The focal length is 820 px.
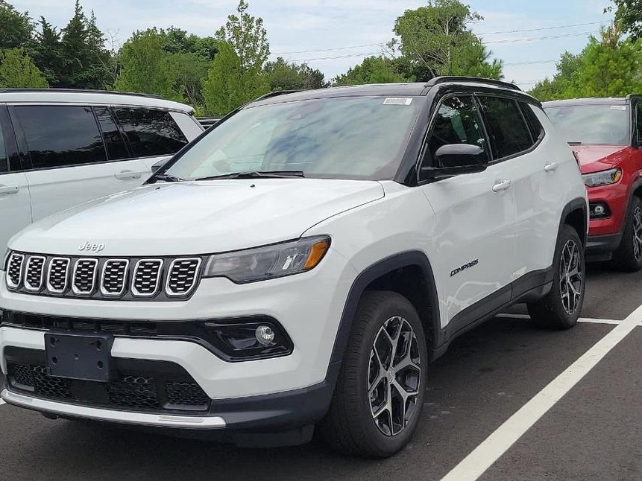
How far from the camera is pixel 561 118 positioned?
32.1 feet

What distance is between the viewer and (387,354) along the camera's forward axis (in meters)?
3.75

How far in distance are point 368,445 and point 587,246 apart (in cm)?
515

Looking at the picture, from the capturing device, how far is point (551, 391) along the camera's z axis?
15.5 ft

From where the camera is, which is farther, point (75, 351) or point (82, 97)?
point (82, 97)

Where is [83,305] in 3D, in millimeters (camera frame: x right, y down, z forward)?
(-950, 261, 3259)

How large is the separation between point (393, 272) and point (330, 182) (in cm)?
53

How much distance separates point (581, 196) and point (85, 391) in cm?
423

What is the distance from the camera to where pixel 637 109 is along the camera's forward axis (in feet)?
31.7

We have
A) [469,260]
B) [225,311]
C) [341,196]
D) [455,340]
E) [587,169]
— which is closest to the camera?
[225,311]

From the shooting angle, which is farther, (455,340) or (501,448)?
(455,340)

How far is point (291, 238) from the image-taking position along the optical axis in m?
3.26

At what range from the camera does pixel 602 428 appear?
4101 millimetres

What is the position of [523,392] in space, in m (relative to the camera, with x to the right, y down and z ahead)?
(1.17, 0.88, 4.74)

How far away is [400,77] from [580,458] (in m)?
72.3

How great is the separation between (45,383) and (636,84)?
24.7 metres

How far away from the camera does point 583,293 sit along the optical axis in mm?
6287

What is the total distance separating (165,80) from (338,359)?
28.6 meters

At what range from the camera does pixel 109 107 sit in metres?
6.77

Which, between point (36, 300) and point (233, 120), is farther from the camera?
point (233, 120)

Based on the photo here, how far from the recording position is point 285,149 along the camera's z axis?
14.8 feet

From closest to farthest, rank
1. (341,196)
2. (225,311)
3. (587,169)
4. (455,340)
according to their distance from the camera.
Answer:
(225,311) < (341,196) < (455,340) < (587,169)

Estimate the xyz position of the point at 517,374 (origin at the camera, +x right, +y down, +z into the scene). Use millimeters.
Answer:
(1223, 836, 5096)
